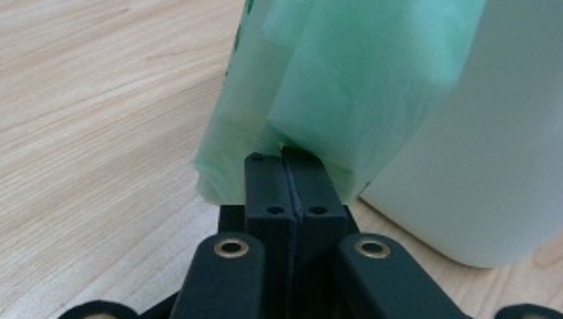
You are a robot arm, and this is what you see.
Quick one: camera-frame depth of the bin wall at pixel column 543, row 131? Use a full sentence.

The picture puts the bin wall at pixel column 543, row 131 at a depth of 12.9 centimeters.

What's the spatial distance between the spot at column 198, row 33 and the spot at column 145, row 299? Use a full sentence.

The distance separating the spot at column 198, row 33 and the spot at column 145, row 299 is roughly 18.4 centimeters.

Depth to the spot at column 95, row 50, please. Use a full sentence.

The distance from the camera to the spot at column 95, row 50 is 24.6 centimeters.

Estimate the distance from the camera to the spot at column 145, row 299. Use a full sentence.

The spot at column 145, row 299 is at a depth of 15.0 centimeters.

